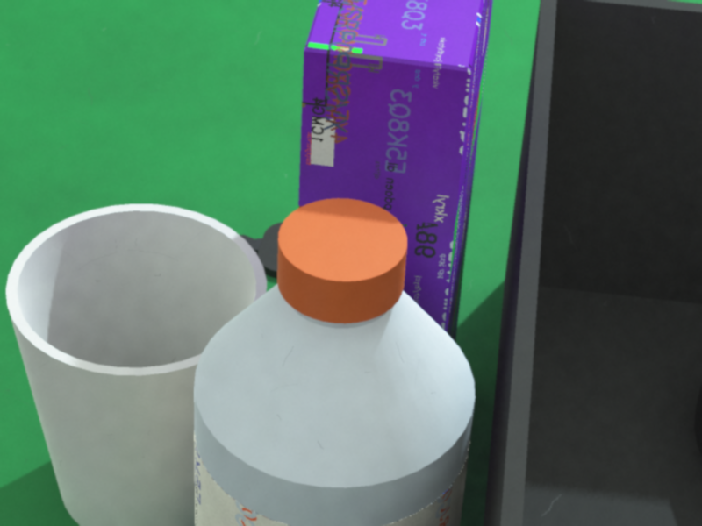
### Estimate the real-world distance between the cup at (125, 317) and the surface at (505, 316). Measure in millimetres. Tell me briefly.
About 116 mm apart.

### I need to know which of the cup at (125, 317) and the bottle at (333, 389) is farther from the camera. Tell me briefly.
The cup is the farther one.

### At what distance from the camera does the surface at (505, 316) appear? Measure in millimetres. Tell me briefly.
601 mm.

### Guess how far the surface at (38, 358) is from the lens. Measure in millimetres. Tell me briefly.
532 mm.

### Estimate how far the bottle at (333, 389) lies from the surface at (45, 291) in the physical scene. Measure in millimetres. Tell me briefly.
It's about 142 mm.

### What depth would a depth sensor at the camera report for the surface at (45, 291)? Measure in millimetres. Tell me briefly.
About 567 mm from the camera.

### What's nearer the camera in this picture, the surface at (39, 339) or the surface at (295, 420)? Tell me briefly.
The closer one is the surface at (295, 420).

### distance from camera to the surface at (634, 52)? Measure in millimetres. Tell me briefly.
Approximately 608 mm.

